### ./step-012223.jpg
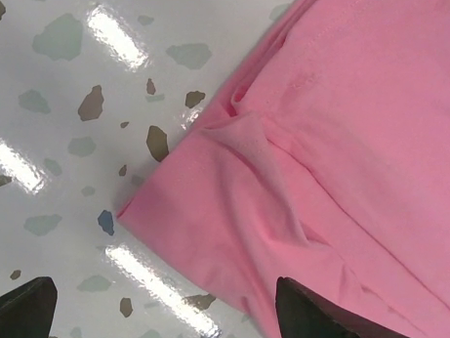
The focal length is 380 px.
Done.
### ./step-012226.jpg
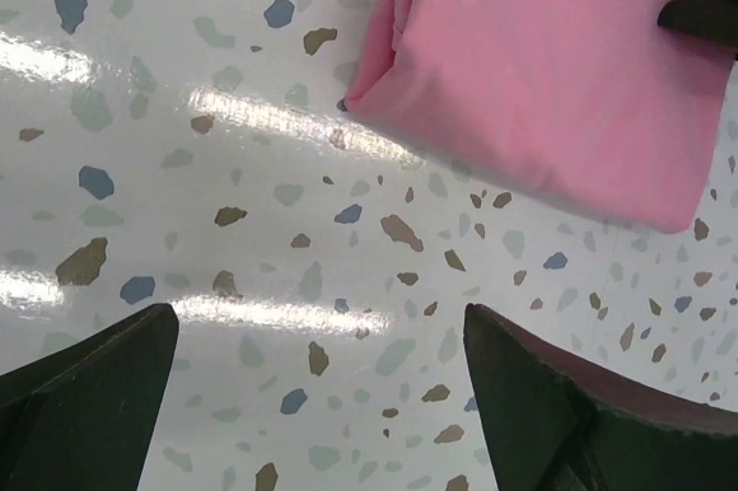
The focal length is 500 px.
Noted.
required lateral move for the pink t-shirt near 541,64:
right
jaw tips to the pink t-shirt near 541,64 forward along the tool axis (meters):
0.154
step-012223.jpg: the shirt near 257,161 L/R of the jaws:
right
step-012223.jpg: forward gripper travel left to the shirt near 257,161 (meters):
0.102
